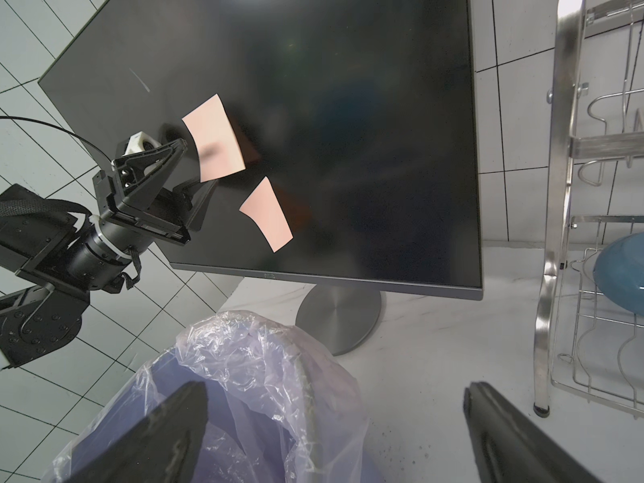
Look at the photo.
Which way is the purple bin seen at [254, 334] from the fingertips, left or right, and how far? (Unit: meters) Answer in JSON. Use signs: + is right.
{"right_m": -0.076}
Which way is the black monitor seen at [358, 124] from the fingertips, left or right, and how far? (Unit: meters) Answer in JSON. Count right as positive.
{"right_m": 0.017}
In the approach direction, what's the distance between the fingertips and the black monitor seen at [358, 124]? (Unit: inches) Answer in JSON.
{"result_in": 7.8}
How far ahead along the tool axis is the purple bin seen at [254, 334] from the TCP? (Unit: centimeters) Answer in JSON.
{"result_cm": 12.0}
